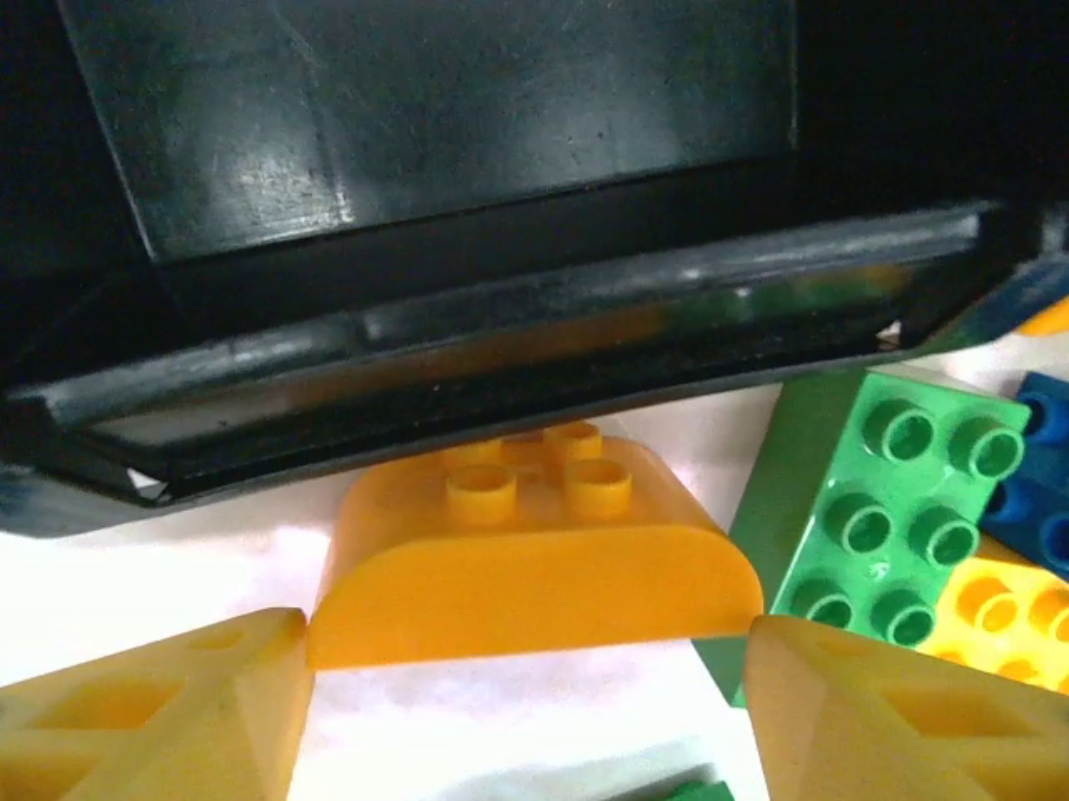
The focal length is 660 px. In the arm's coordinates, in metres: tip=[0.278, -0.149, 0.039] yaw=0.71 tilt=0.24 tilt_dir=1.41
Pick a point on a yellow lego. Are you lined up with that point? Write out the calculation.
Yellow lego: at (558, 538)
Where the gripper would land: (529, 645)
Offset right in the picture ≈ 0.003 m
Offset up in the picture ≈ 0.019 m
Picture right, in the arm's axes = (cos(yaw), sin(yaw)) = (cos(0.71), sin(0.71)) = (0.758, 0.652)
Picture up, in the arm's axes = (-sin(yaw), cos(yaw)) = (-0.652, 0.758)
Move = offset right × picture right + offset up × picture up = 0.003 × (0.758, 0.652) + 0.019 × (-0.652, 0.758) = (-0.010, 0.016) m
Goal = tip + move = (0.278, -0.149) + (-0.010, 0.016) = (0.268, -0.133) m
Length of the move = √((-0.010)² + 0.016²) = 0.019 m
Lined up (within 0.02 m)? 0.019 < 0.02, so yes
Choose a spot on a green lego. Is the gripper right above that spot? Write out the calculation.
Green lego: at (881, 463)
Where the gripper would land: (529, 645)
Offset right in the picture ≈ 0.059 m
Offset up in the picture ≈ 0.021 m
Picture right, in the arm's axes = (cos(yaw), sin(yaw)) = (cos(0.71), sin(0.71)) = (0.758, 0.652)
Picture up, in the arm's axes = (-sin(yaw), cos(yaw)) = (-0.652, 0.758)
Move = offset right × picture right + offset up × picture up = 0.059 × (0.758, 0.652) + 0.021 × (-0.652, 0.758) = (0.031, 0.054) m
Goal = tip + move = (0.278, -0.149) + (0.031, 0.054) = (0.309, -0.095) m
Length of the move = √(0.031² + 0.054²) = 0.062 m
Lined up (within 0.02 m)? 0.062 ≥ 0.02, so no
